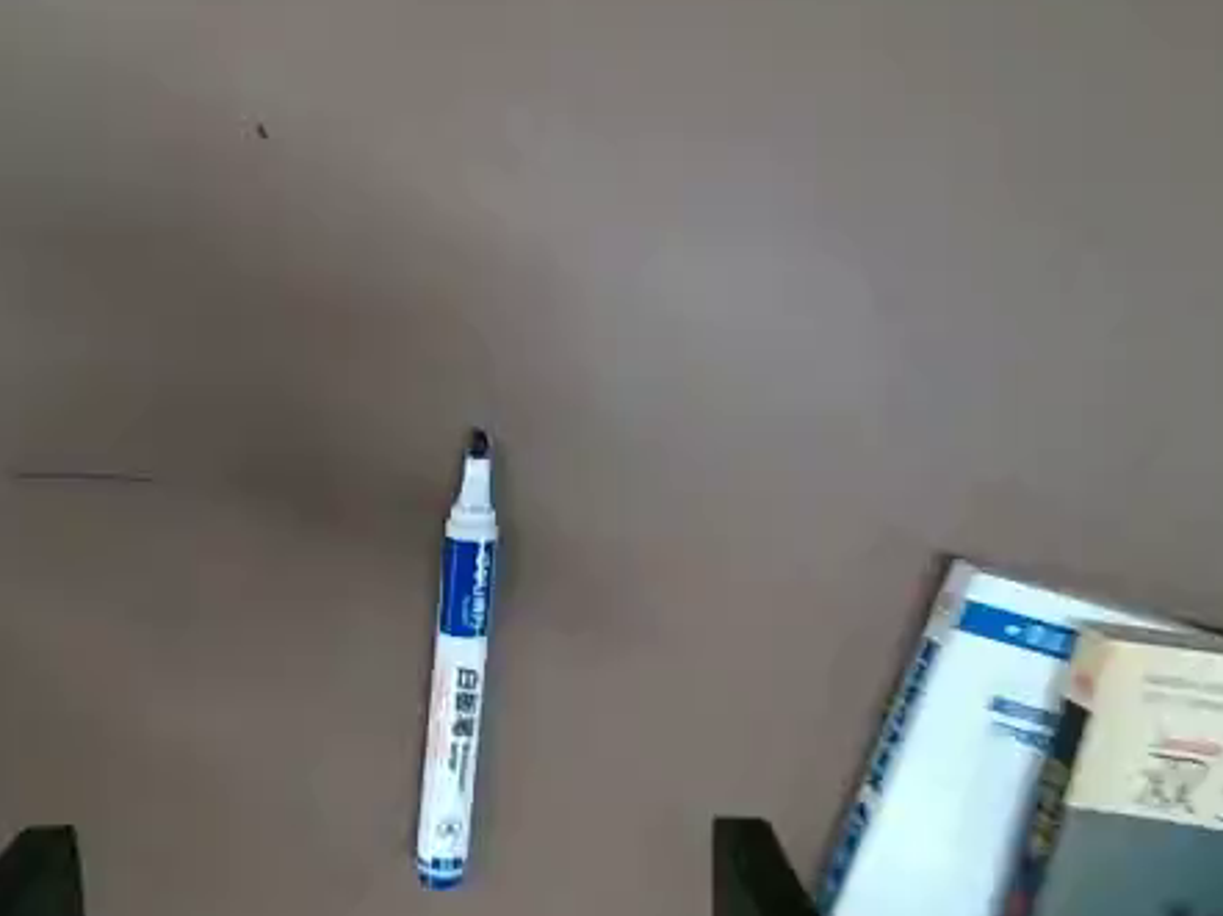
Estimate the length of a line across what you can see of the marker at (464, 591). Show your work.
Actual span ≈ 13.9 cm
Endpoints: (439, 890), (479, 429)
Span in pixels = √((479 − 439)² + (890 − 429)²) = 463 px
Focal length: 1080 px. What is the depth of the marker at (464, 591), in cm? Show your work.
Distance from the camera = focal length × actual span ÷ span in pixels = 1080 × 13.9 ÷ 463 = 32.4 cm
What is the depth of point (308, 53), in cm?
29.4
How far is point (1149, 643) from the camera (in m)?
0.287
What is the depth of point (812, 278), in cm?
29.9
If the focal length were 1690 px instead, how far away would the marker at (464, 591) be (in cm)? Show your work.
Distance from the camera = focal length × actual span ÷ span in pixels = 1690 × 13.9 ÷ 463 = 50.7 cm
